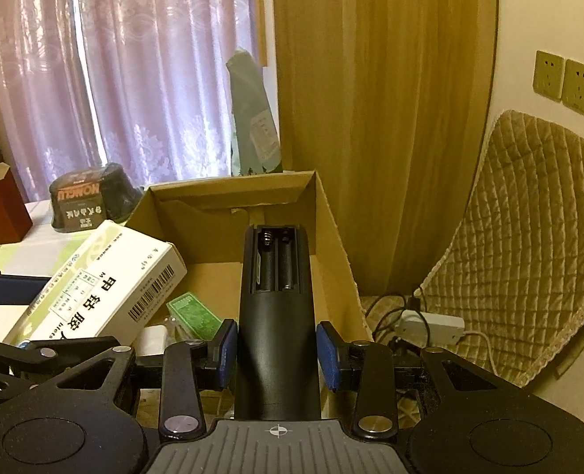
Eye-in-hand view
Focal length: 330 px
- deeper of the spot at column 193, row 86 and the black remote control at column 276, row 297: spot at column 193, row 86
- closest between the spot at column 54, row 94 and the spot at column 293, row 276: spot at column 293, row 276
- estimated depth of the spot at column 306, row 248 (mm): 175
